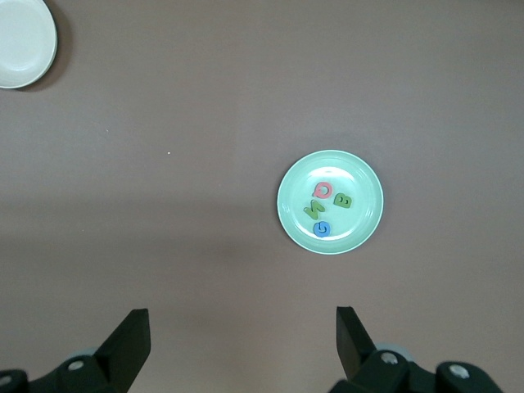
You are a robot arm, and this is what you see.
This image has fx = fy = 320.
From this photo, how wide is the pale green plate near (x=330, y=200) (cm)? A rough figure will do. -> Around 20 cm
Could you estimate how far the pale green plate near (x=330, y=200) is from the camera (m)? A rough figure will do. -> Around 0.61 m
